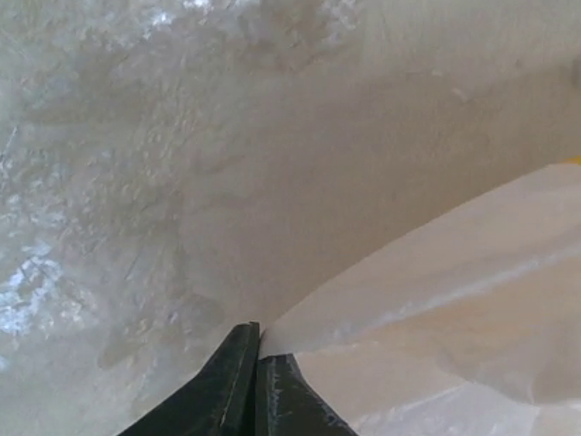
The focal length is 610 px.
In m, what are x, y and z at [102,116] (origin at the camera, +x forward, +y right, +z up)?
(0.192, -0.059, 0.032)

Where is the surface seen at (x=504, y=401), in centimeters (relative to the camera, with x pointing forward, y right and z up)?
(26.7, 9.6, -8.2)

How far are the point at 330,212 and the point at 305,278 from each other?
28 millimetres

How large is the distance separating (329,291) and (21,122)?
0.393ft

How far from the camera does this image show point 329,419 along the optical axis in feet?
0.286

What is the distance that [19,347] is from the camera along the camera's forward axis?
20.8 centimetres

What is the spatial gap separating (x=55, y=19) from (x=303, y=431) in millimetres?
149

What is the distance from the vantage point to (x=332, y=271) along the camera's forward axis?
0.238 metres

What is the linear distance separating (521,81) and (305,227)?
0.102 metres

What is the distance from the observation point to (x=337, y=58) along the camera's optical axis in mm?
211

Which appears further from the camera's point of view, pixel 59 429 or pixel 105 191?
pixel 59 429

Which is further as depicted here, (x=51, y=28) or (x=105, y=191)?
(x=105, y=191)

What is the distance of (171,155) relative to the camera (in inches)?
8.00

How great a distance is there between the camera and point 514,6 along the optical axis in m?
0.225

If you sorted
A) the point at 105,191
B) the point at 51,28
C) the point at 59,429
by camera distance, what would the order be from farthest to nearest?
the point at 59,429
the point at 105,191
the point at 51,28

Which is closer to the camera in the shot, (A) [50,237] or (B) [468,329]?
(A) [50,237]

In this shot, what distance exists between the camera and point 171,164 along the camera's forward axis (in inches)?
8.04

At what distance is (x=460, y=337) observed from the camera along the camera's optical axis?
0.801 ft

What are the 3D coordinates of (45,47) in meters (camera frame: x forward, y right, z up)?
(0.181, -0.073, 0.050)

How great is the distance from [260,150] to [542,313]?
136 mm

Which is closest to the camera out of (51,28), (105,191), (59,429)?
(51,28)

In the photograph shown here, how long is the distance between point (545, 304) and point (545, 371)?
3.9 centimetres

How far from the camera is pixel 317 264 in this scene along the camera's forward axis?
0.235 m
